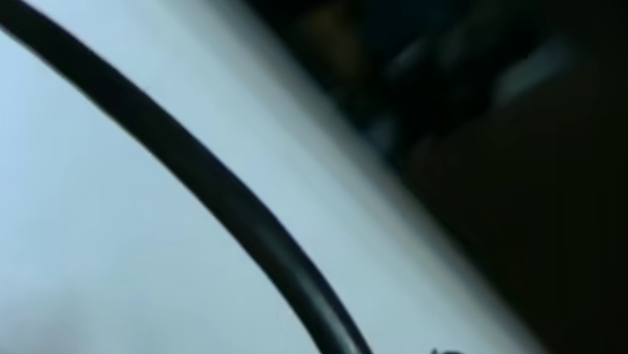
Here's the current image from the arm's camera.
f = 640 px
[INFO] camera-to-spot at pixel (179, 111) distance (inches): 18.7
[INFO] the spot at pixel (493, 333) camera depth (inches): 28.4
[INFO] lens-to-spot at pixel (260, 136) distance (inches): 19.8
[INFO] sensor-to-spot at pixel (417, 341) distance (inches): 26.9
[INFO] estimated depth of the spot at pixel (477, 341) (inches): 28.2
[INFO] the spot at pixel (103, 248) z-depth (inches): 21.6
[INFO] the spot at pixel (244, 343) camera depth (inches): 25.5
